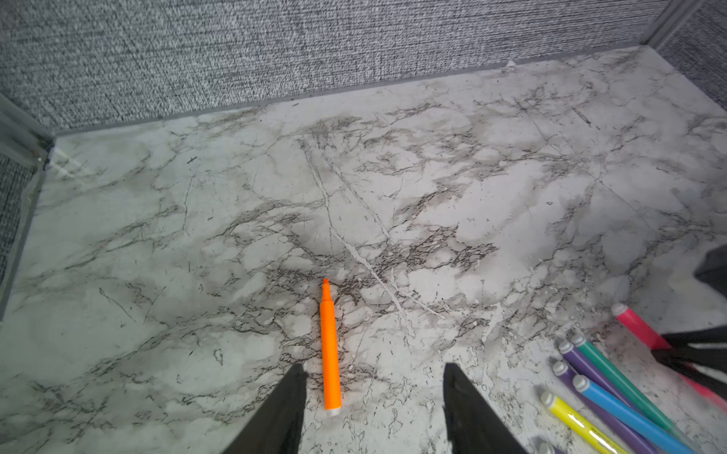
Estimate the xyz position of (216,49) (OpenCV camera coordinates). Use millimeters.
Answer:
(-231, -252, 376)

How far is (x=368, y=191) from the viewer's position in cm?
35.3

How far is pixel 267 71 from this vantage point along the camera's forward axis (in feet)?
1.369

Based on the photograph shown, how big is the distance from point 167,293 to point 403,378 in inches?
10.65

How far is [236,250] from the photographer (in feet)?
1.005

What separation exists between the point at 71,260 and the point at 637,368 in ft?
2.111

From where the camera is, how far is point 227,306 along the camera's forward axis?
279 millimetres

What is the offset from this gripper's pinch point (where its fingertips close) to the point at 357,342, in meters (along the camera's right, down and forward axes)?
(-0.015, 0.061, 0.176)

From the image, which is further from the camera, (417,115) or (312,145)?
(417,115)

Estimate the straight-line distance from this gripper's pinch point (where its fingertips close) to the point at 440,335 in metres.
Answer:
0.207

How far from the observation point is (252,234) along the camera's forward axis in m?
0.316

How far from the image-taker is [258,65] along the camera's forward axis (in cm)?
40.8

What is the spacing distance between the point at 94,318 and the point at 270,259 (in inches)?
7.15

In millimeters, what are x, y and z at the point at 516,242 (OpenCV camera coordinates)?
(189, 14, 333)

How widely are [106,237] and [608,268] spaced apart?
24.45 inches

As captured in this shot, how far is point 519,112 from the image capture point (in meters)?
0.441

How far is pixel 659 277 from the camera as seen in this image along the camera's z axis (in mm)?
323

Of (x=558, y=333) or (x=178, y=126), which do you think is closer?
(x=558, y=333)

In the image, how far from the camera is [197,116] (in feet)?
1.289

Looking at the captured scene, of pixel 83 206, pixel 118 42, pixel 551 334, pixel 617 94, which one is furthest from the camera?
pixel 617 94

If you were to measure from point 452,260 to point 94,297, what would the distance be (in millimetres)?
405

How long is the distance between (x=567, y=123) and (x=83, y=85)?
0.747 metres

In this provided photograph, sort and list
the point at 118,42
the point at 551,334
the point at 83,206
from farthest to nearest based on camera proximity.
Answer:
the point at 118,42
the point at 83,206
the point at 551,334

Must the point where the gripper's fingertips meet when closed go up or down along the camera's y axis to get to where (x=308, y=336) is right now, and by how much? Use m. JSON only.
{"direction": "down", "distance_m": 0.054}

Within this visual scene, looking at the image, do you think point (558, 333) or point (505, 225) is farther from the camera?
point (505, 225)

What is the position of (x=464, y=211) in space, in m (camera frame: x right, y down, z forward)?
(0.127, -0.026, 0.349)

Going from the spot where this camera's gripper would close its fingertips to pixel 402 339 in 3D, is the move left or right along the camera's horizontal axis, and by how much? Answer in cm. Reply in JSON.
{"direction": "right", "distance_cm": 3.3}
